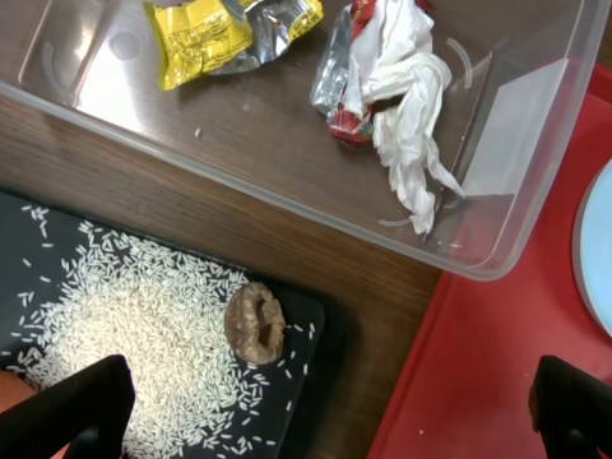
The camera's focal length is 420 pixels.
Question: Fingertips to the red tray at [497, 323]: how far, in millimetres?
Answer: Around 247 mm, I'd say.

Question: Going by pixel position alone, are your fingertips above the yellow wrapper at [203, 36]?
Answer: No.

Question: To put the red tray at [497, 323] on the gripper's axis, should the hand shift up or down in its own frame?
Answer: To aim directly at the red tray at [497, 323], the end effector must shift, in its own frame, down.

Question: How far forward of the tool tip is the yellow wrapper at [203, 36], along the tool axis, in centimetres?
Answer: About 21 cm, forward only.

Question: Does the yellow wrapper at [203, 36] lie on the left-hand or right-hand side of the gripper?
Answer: Left, I think.

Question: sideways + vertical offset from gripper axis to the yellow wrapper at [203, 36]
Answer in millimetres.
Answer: The gripper should go 81 mm to the left and 68 mm up.

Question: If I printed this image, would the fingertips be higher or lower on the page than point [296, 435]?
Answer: In the image, the fingertips appear higher than point [296, 435].

